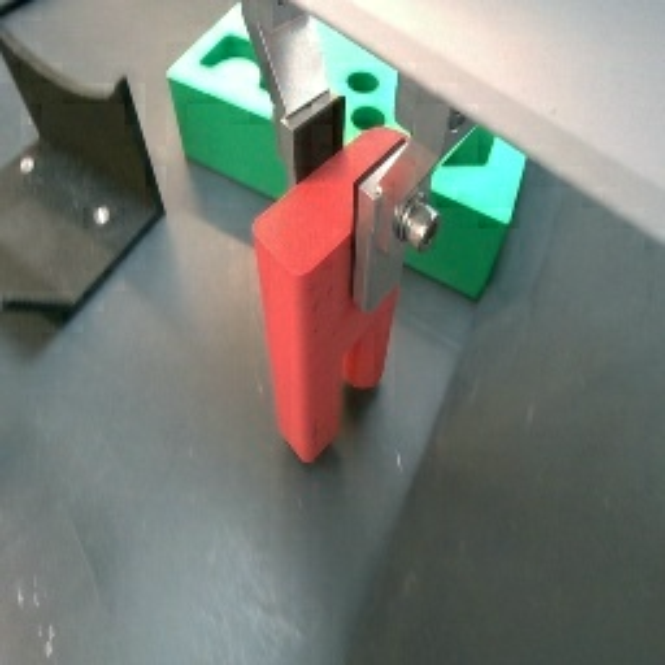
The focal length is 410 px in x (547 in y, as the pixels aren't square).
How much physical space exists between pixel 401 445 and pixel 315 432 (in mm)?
53

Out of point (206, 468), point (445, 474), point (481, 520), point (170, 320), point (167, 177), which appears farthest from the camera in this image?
point (167, 177)

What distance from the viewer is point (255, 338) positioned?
237 millimetres

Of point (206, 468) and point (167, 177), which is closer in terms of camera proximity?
point (206, 468)

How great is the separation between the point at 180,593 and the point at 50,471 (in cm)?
8.4

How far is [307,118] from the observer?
133 millimetres

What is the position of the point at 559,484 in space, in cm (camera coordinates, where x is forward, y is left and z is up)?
(14.0, -8.2, -4.0)

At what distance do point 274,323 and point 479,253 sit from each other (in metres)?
0.141

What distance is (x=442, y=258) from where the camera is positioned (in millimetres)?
246

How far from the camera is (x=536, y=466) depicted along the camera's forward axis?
0.497 feet

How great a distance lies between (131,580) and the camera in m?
0.179

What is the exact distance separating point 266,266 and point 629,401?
13.0cm

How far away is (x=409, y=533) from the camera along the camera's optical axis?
0.574ft

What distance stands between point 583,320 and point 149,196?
256 millimetres

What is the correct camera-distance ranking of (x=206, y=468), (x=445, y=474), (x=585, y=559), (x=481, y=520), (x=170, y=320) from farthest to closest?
(x=170, y=320) → (x=206, y=468) → (x=445, y=474) → (x=481, y=520) → (x=585, y=559)

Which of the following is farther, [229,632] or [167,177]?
[167,177]

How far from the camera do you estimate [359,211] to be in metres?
0.122

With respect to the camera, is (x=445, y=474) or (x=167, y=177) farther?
(x=167, y=177)

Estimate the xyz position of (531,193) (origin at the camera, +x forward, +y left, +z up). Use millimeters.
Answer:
(269, -138, 70)

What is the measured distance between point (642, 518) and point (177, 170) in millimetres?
304

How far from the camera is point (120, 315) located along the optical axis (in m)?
0.242

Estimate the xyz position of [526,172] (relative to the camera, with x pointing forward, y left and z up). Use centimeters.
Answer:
(28.5, -14.3, 8.5)

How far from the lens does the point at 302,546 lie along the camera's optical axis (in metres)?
0.187
